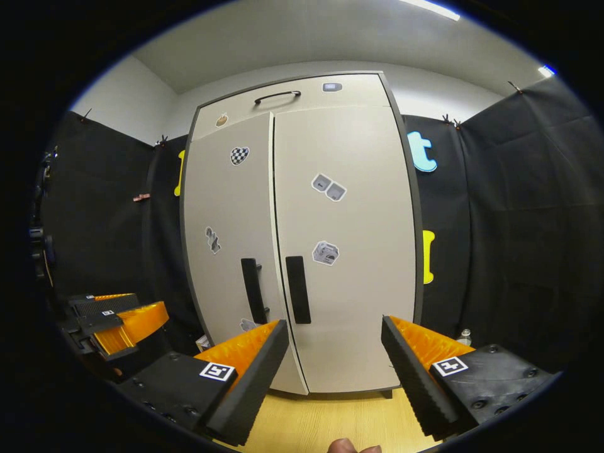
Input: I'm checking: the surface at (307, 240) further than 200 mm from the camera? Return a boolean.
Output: true
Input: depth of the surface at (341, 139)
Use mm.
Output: Estimated at 363 mm.
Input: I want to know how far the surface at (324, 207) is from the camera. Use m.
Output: Approximately 0.367 m.
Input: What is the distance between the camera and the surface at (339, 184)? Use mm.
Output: 363 mm.
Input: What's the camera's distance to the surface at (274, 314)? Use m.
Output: I'd say 0.376 m.
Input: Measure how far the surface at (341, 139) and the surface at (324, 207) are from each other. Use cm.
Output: 16.1 cm
